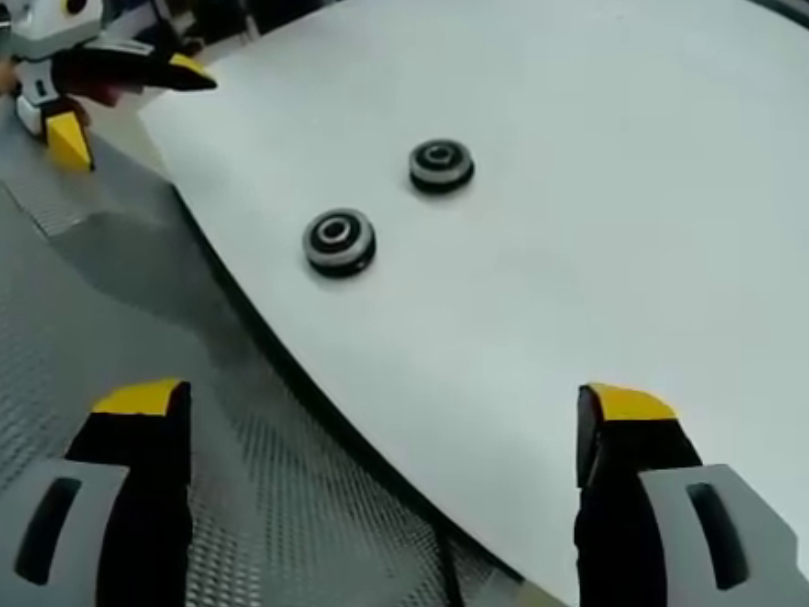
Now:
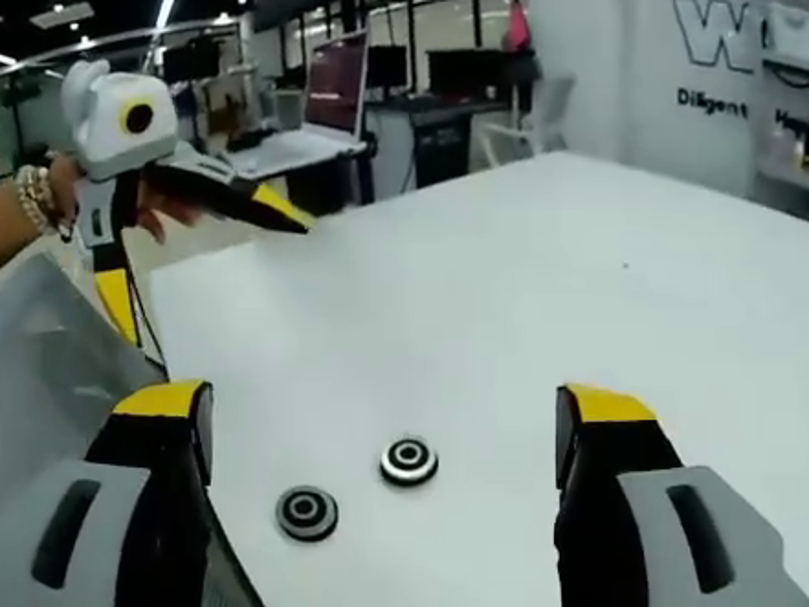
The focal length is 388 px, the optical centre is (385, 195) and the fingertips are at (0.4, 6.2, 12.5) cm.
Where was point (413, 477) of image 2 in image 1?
[446, 181]
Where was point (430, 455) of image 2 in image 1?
[463, 158]
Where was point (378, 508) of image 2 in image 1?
[410, 229]
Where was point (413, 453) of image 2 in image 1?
[444, 154]
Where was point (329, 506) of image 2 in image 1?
[363, 224]
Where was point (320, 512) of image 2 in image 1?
[352, 233]
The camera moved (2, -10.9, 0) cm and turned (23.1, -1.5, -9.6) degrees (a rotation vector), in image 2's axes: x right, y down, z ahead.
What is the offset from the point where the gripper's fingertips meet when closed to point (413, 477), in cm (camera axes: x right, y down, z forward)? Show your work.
Same point in image 1: (446, 181)
Lens distortion: too large to triangulate
Estimated depth: about 22.8 cm
Right of the camera: about 2.1 cm
Down from the camera: about 20.5 cm
Offset = (right, down, depth) - fingertips = (2.1, 20.5, 22.8) - (0.4, 6.2, 12.5) = (1.7, 14.3, 10.3) cm
Would the fingertips close on that exact spot? no
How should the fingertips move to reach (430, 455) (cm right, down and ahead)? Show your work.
Same point in image 1: (463, 158)
Lens distortion: too large to triangulate
Estimated depth: about 24.1 cm
Right of the camera: about 3.4 cm
Down from the camera: about 19.3 cm
Offset = (right, down, depth) - fingertips = (3.4, 19.3, 24.1) - (0.4, 6.2, 12.5) = (3.0, 13.1, 11.6) cm
Would the fingertips close on that exact spot? no
